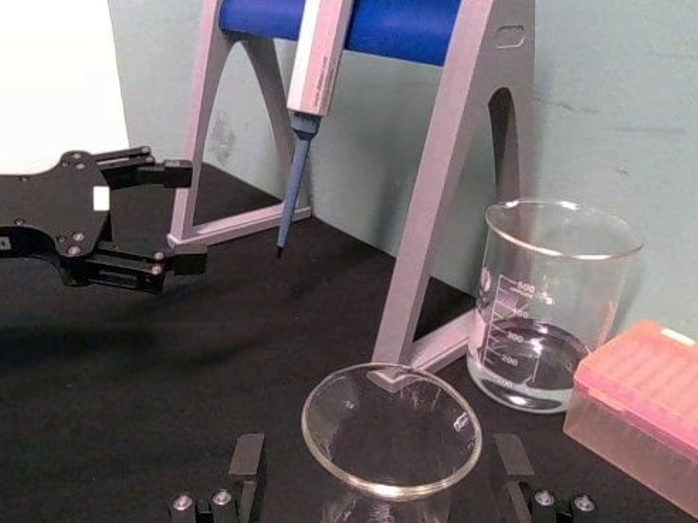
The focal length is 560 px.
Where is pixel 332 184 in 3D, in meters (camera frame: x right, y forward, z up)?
(-0.018, 0.619, 0.084)

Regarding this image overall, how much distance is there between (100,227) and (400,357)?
0.197 m

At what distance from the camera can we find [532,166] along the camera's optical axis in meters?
0.424

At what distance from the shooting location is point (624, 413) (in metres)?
0.309

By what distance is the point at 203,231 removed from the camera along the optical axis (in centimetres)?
56.5

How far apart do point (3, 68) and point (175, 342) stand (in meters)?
0.728

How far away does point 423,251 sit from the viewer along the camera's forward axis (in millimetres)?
339

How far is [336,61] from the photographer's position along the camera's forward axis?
376mm

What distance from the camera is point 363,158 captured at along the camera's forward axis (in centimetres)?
57.0

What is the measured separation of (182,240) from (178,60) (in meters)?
0.388

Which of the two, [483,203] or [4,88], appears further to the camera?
[4,88]

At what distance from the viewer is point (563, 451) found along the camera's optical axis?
1.092ft

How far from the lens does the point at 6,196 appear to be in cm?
30.4

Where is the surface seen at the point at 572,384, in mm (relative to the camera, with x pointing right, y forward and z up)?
(141, 350, -78)

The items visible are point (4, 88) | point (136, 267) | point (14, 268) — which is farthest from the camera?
point (4, 88)

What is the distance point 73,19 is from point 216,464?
885mm

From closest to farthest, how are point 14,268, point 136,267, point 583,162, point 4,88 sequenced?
point 136,267 < point 583,162 < point 14,268 < point 4,88

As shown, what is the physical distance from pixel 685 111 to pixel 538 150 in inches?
4.06

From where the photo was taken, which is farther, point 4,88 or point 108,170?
point 4,88

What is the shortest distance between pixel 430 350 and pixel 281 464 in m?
0.137

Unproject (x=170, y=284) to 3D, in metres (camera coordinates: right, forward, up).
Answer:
(-0.157, 0.492, -0.020)

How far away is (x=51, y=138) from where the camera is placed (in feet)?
3.184

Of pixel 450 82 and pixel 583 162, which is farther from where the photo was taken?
pixel 583 162
